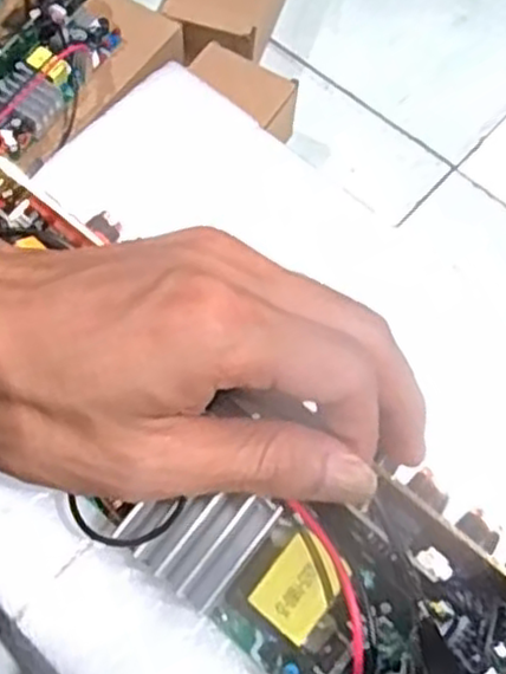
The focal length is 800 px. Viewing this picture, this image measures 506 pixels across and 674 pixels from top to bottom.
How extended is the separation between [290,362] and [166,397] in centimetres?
3.1

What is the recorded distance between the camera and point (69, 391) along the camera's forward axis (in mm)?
192

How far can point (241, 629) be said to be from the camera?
0.277 m

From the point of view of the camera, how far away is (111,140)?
363 millimetres

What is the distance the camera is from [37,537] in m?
0.290

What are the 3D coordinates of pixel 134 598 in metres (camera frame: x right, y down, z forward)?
(-0.041, 0.088, 0.284)

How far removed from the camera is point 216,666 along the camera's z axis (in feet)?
0.912

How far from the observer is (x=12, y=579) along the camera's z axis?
285mm

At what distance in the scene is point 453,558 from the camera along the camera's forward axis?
0.788 ft

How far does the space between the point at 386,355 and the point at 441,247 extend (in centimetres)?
50.4

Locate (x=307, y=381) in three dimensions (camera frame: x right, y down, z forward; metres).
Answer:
(0.013, 0.010, 0.201)

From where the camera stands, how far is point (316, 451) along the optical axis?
21.1 cm

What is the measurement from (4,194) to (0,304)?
0.109 metres

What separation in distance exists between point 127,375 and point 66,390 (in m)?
0.016

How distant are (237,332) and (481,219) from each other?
57.9 cm

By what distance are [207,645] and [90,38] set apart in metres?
0.535

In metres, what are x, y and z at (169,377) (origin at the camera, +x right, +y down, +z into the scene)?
(-0.019, 0.009, 0.187)

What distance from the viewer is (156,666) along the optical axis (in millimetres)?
277
